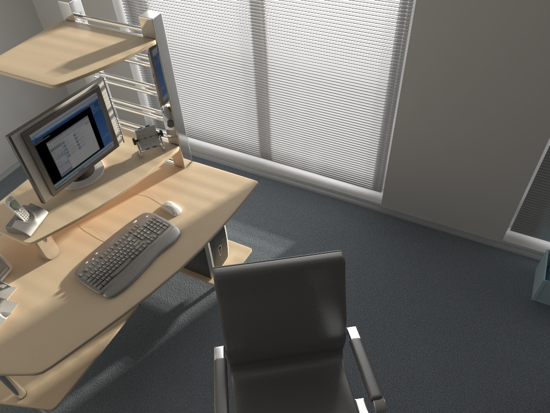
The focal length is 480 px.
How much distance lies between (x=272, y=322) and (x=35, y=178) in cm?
120

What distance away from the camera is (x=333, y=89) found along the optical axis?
9.68ft

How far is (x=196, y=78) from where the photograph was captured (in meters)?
3.41

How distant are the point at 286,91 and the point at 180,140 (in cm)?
95

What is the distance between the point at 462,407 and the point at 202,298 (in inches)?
60.3

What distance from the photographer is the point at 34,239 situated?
2.07 meters

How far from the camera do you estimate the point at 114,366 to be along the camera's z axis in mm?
2591

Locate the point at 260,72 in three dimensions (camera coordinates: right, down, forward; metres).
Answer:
(-0.09, -0.87, 3.12)

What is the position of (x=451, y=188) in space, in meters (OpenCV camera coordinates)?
(1.10, -0.11, 2.96)

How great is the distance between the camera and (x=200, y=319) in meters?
2.78

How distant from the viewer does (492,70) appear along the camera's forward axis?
238 cm

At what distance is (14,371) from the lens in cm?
181

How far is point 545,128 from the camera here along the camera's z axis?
8.04ft

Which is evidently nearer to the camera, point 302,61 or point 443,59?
point 443,59

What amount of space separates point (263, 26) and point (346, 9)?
1.79 feet

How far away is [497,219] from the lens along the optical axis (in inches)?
117

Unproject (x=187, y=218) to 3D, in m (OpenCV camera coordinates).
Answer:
(-0.43, 0.06, 2.34)

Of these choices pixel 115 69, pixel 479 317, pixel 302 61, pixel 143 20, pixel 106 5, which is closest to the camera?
pixel 143 20

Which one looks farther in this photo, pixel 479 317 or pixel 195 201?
pixel 479 317

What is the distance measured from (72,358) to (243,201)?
1135 mm

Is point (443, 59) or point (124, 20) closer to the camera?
point (443, 59)

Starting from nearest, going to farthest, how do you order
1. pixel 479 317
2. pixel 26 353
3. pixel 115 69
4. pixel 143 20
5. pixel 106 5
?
pixel 26 353 < pixel 143 20 < pixel 479 317 < pixel 106 5 < pixel 115 69

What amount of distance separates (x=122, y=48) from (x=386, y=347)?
2004 mm
